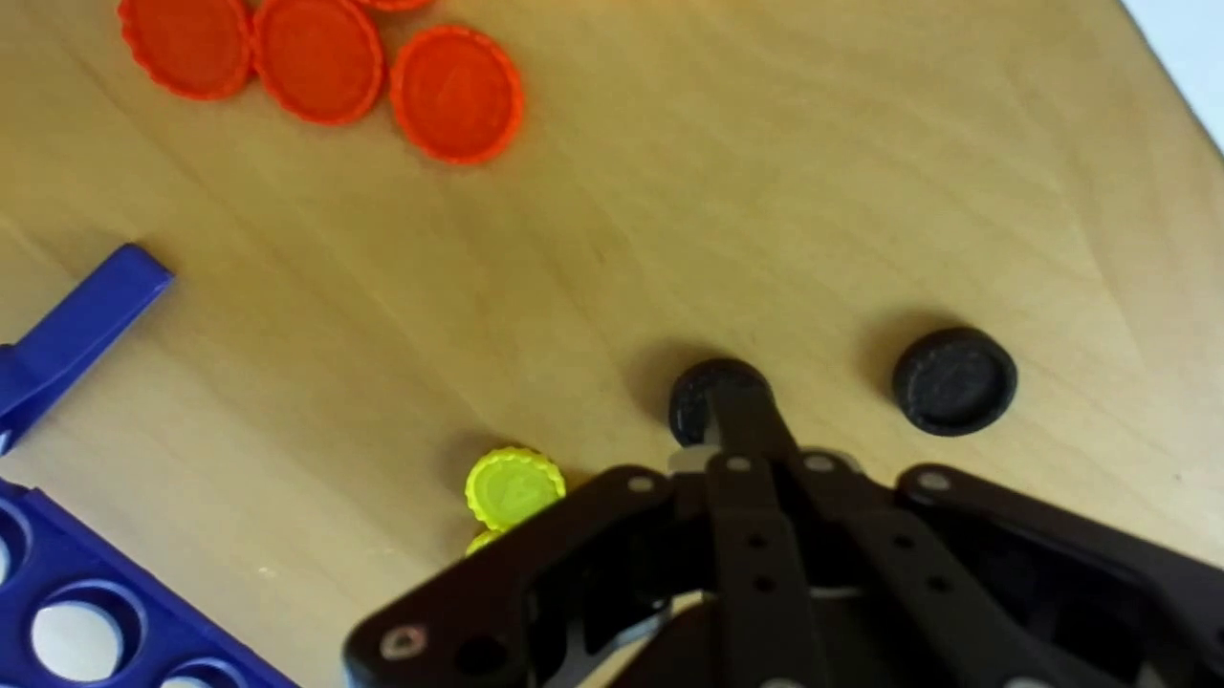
Q1. How wide does the hand have to open to take the black disc at [953, 374], in inches? Use a full sentence.
A1. A grasp on the black disc at [953, 374] requires a jaw opening of about 1.2 in.

Q2. I'd like the distance from the camera to the yellow disc at [516, 483]. Report lengths in inches. Use a full sentence.
A2. Relative to the camera, the yellow disc at [516, 483] sits at a depth of 8.6 in.

